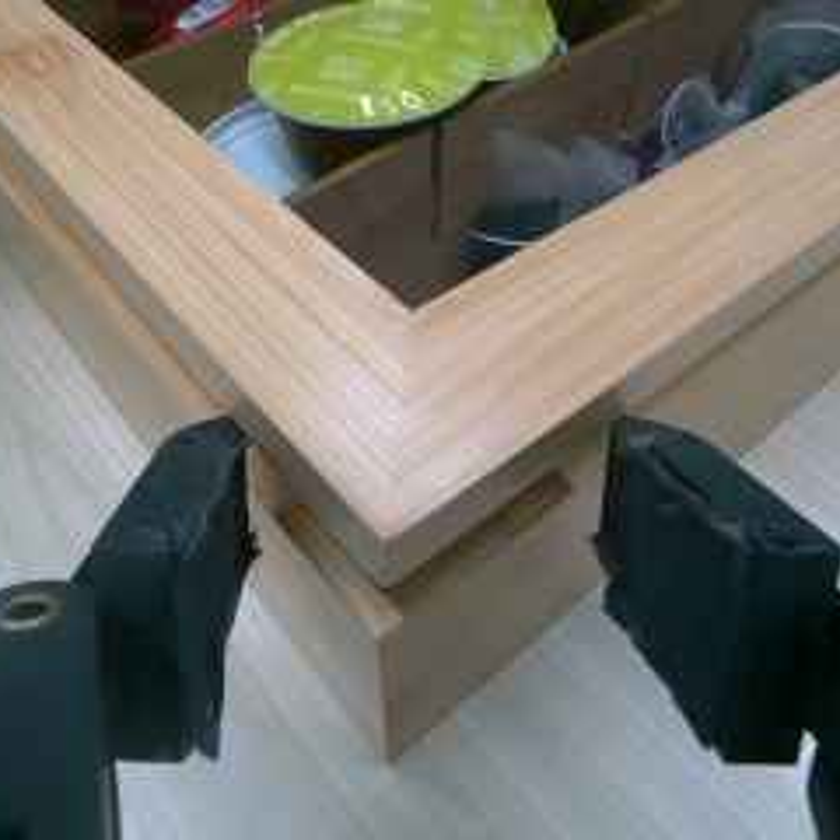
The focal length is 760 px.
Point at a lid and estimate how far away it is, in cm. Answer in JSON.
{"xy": [369, 64], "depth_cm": 16.5}
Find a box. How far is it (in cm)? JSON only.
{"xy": [425, 393], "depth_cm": 8.8}
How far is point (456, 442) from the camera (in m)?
0.08
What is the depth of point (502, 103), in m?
0.17
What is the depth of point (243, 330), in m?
0.09
